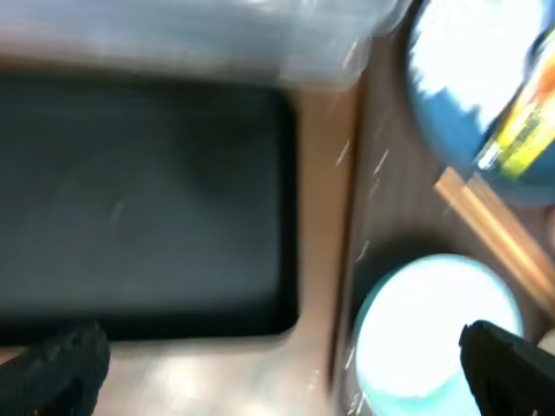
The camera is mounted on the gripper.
[request] Range to pixel (50, 298)? A rough figure will do. Use a full sentence.
[reply] The picture puts pixel (50, 298) at a depth of 27 centimetres.
[request] Estimate depth: pixel (171, 392). A rough figure will do. Use a full sentence.
[reply] The estimated depth of pixel (171, 392) from the camera is 29 centimetres.
[request] Find a bowl and give the pixel.
[reply] (435, 324)
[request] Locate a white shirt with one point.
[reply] I don't see any white shirt in this image.
[request] Do you see a black tray anywhere?
[reply] yes
